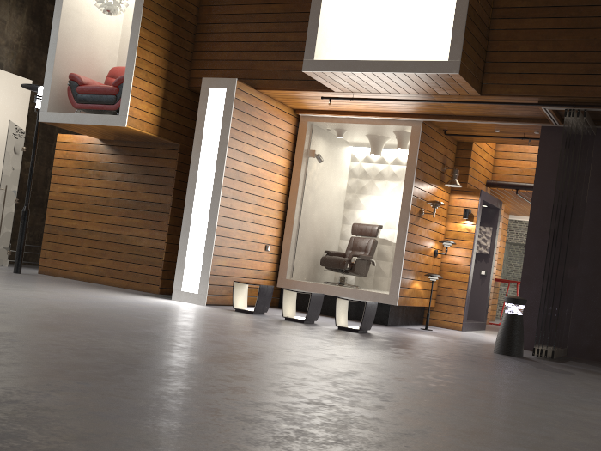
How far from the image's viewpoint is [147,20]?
34.6ft

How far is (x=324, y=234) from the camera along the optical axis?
12.7 meters

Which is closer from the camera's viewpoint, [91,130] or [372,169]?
[91,130]

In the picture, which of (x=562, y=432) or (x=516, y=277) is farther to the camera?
(x=516, y=277)

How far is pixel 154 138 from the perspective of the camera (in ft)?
36.6

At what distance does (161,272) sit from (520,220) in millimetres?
11375

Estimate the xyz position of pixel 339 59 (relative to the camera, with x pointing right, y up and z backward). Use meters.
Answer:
(0.51, 2.14, -9.94)

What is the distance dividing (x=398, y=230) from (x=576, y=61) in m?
3.44

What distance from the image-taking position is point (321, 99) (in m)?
10.4

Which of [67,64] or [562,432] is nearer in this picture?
[562,432]

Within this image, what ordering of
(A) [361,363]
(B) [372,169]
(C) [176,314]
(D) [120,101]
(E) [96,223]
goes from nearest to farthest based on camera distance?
(A) [361,363] → (C) [176,314] → (D) [120,101] → (E) [96,223] → (B) [372,169]

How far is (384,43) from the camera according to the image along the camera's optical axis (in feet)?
35.5

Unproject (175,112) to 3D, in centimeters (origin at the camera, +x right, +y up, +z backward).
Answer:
(-180, 162, -1125)

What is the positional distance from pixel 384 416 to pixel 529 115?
6.92m

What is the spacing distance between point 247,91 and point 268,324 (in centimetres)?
361

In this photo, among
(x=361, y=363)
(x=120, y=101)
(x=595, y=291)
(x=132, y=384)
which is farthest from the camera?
(x=120, y=101)

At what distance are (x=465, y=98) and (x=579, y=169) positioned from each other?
5.46 feet

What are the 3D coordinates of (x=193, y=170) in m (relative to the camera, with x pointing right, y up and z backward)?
(-1.46, 0.75, -10.59)

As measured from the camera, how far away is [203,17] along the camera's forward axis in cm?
1141

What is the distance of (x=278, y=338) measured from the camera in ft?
23.6

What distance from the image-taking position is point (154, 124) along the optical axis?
10.8 metres

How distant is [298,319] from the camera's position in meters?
9.49

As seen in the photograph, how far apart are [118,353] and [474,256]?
825 centimetres
